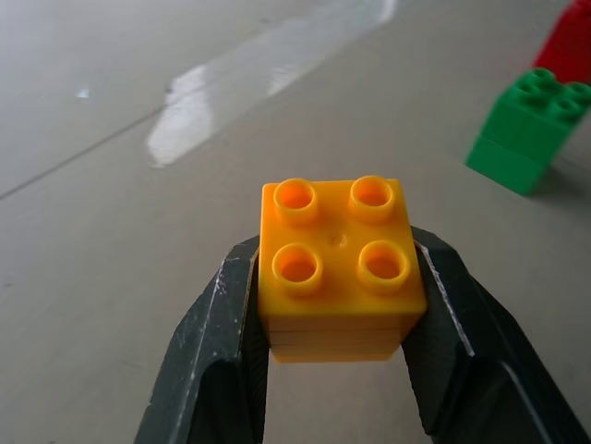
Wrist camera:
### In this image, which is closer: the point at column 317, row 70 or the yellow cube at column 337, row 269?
The yellow cube at column 337, row 269

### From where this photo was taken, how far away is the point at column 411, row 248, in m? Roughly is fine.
0.08 m

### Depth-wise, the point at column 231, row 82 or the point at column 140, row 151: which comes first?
The point at column 140, row 151

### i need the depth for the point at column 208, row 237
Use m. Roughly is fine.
0.16 m

